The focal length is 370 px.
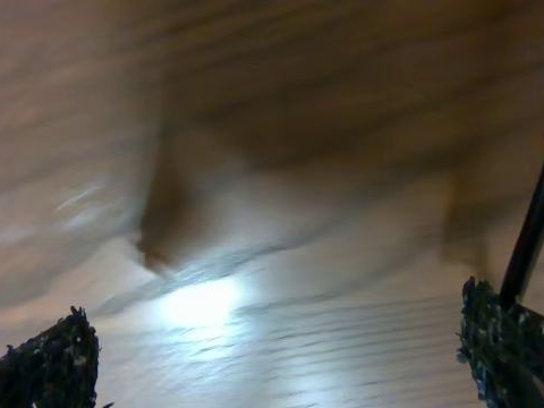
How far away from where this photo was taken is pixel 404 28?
0.312 ft

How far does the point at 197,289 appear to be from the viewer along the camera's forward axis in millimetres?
123

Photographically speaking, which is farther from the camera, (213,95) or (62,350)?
(213,95)

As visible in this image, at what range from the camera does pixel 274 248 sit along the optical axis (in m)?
0.117

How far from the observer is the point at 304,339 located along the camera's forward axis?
126mm

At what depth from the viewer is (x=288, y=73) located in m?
0.100

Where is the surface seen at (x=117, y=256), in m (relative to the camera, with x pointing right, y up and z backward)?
(-0.051, -0.018, -0.121)

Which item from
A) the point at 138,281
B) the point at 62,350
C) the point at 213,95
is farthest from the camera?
the point at 138,281

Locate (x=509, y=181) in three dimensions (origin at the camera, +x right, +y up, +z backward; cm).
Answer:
(6.8, 0.6, -10.6)

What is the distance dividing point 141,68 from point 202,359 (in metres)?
0.100

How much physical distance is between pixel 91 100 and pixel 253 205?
0.057 metres

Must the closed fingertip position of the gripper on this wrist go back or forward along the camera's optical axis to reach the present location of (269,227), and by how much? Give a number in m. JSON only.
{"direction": "forward", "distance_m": 0.020}

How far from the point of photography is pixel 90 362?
0.308ft

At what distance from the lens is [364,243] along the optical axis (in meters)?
0.114

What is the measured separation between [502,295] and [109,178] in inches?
4.96

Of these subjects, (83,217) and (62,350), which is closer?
(62,350)

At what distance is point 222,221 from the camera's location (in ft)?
0.377

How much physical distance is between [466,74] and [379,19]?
27mm

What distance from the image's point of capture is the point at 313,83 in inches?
3.96

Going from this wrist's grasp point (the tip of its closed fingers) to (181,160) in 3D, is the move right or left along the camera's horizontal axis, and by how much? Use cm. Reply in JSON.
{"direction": "left", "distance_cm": 2.5}

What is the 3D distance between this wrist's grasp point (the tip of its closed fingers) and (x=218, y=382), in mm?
54

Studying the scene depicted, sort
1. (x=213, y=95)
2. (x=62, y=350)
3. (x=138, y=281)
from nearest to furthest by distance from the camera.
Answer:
(x=62, y=350) < (x=213, y=95) < (x=138, y=281)

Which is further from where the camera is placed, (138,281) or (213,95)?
(138,281)

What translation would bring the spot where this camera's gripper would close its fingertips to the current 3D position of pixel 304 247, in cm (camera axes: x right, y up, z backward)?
(1.2, 2.1, -2.1)

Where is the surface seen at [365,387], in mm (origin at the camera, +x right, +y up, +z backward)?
(33, -65, -131)

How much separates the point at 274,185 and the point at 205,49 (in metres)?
0.043
